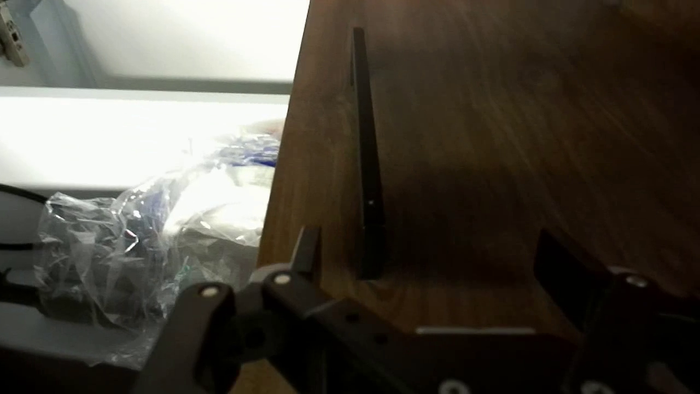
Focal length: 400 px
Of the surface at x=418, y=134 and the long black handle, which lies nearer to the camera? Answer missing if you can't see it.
the long black handle
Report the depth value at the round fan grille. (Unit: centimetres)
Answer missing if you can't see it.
missing
